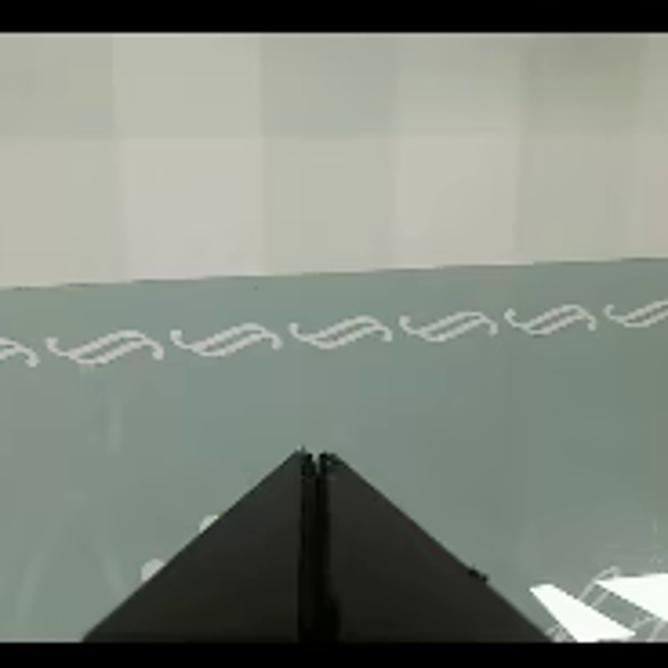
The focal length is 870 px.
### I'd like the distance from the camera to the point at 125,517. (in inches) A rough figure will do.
10 in

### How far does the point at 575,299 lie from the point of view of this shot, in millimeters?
285 mm

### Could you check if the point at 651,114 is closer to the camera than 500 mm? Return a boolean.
true

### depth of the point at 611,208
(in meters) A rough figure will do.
0.28 m

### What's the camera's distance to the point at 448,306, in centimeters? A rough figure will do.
27 cm

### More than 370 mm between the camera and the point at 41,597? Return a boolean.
false

